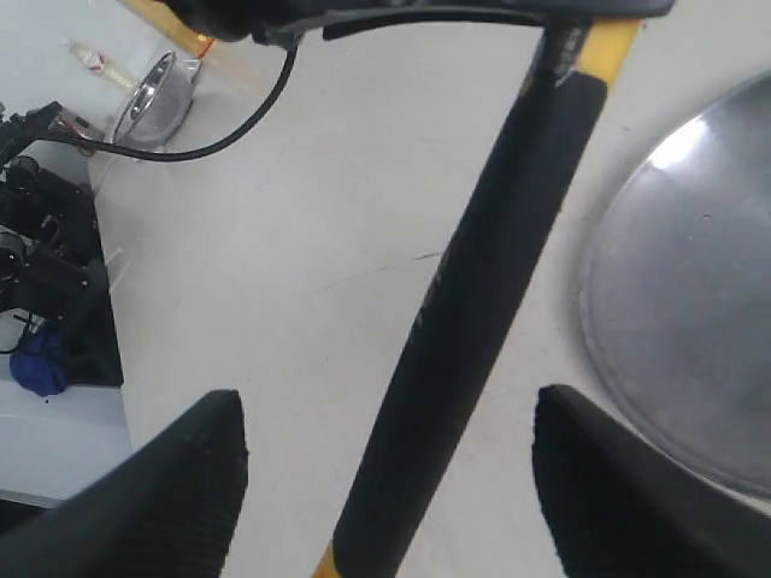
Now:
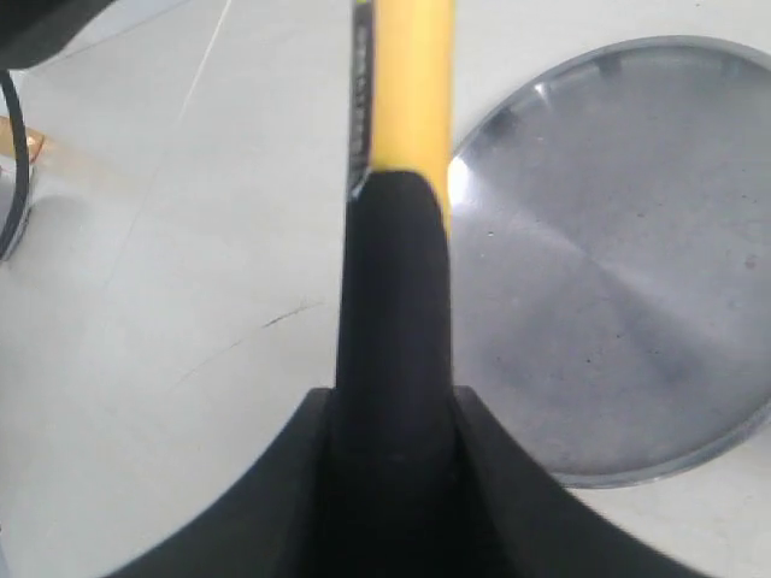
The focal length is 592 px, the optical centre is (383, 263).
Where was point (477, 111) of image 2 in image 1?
[714, 83]
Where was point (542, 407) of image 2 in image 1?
[733, 410]
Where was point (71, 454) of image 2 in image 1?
[200, 330]
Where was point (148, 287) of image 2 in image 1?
[300, 195]
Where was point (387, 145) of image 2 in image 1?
moved
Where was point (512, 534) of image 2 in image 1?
on the gripper
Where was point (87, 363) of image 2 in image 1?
[228, 252]
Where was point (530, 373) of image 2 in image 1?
[725, 372]
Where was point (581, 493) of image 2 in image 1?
[758, 507]
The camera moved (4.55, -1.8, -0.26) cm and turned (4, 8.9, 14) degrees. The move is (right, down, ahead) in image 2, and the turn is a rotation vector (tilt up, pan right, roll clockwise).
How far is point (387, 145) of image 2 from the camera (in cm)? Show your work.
Match in image 1: it moved, so can't triangulate
Depth by eye ~ 10.6 cm
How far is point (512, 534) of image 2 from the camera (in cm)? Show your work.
Match in image 1: it moves with the camera, so can't triangulate
Depth by eye ~ 6.8 cm
